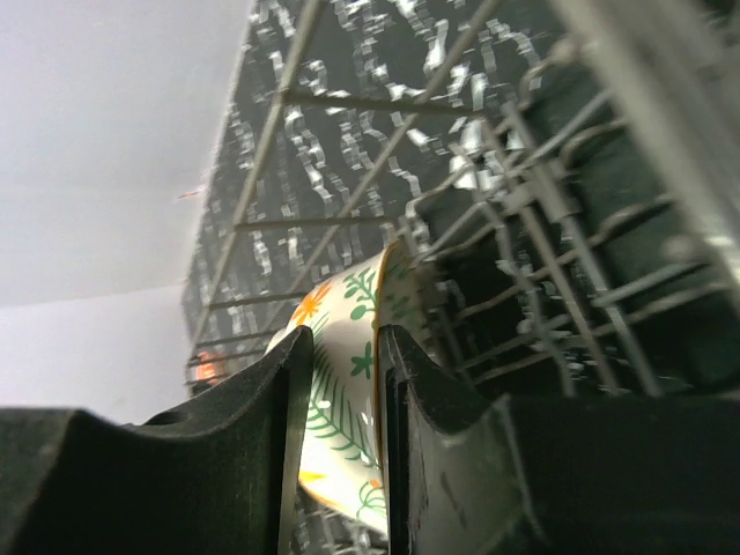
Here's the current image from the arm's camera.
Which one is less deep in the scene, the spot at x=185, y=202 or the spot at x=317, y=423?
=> the spot at x=317, y=423
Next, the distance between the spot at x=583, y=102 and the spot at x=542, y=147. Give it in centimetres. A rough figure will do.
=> about 2 centimeters
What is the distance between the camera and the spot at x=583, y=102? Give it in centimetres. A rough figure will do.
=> about 16 centimeters
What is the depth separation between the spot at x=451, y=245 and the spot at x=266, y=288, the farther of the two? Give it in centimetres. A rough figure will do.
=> about 26 centimeters
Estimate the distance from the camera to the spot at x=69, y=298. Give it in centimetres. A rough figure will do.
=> about 89 centimeters
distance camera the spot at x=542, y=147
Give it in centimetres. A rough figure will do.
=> about 17 centimeters
